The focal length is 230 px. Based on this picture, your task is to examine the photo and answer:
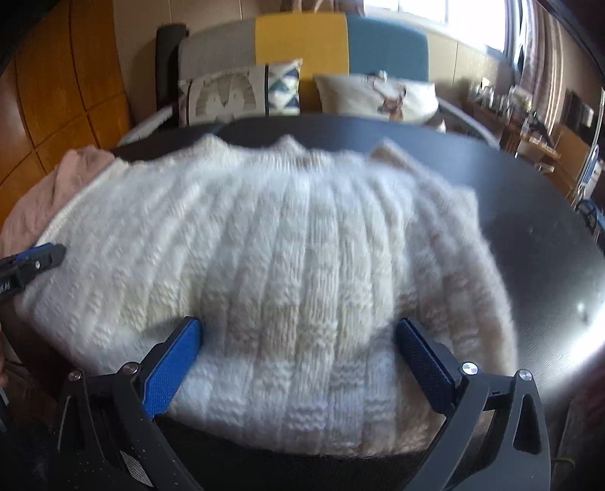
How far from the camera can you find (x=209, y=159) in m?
0.197

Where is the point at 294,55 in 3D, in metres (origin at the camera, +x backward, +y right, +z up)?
(-0.684, -0.017, 0.788)

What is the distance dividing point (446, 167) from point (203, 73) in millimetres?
1015

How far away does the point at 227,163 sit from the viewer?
204 millimetres

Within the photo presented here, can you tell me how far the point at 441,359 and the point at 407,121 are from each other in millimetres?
872

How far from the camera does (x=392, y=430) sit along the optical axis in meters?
0.070

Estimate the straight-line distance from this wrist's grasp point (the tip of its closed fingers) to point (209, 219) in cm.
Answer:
7.8

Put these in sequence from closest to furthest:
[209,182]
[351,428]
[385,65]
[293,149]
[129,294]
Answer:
[351,428] → [129,294] → [209,182] → [293,149] → [385,65]

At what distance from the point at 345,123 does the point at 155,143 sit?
40.2cm

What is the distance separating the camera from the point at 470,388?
0.162ft

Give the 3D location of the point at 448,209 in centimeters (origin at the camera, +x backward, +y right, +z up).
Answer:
(-13.9, 10.7, 3.1)

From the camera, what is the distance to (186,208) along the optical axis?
0.138 m

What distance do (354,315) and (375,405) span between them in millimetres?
42

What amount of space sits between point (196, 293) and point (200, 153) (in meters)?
0.177

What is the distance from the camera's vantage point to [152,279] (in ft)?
0.343

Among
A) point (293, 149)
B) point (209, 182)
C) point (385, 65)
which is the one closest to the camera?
point (209, 182)

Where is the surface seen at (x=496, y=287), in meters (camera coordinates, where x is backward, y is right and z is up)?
(-0.095, 0.111, -0.020)

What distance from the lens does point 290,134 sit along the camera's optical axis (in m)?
0.348

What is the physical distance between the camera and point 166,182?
6.58 inches

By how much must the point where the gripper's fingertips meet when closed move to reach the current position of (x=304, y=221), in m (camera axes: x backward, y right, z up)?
(-0.002, 0.002, 0.054)

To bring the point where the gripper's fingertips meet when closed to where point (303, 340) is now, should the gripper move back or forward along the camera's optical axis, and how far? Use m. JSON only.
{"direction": "back", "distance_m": 0.035}

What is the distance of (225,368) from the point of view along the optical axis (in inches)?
3.53

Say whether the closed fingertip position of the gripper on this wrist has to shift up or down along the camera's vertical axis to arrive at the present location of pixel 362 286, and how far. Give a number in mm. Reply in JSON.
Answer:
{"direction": "up", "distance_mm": 20}

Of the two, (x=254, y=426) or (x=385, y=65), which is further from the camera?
(x=385, y=65)

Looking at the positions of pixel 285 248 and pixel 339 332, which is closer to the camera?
pixel 339 332

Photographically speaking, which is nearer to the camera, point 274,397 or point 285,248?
point 274,397

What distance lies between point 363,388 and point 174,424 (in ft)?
0.299
